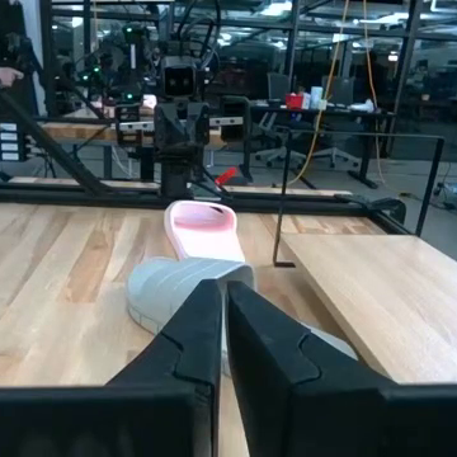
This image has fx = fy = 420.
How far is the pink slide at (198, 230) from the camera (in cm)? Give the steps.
Real size ~ 10.0 cm
Edge pixels: (166, 229), (235, 232)
Size in pixels = sqrt((235 - 166)**2 + (232 - 229)**2) = 69 px
Depth = focal length * real size / size in pixels = 420 * 10.0 / 69 = 60.9 cm
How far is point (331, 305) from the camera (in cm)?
38.4
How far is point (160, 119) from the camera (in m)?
0.560
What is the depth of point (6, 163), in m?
1.803
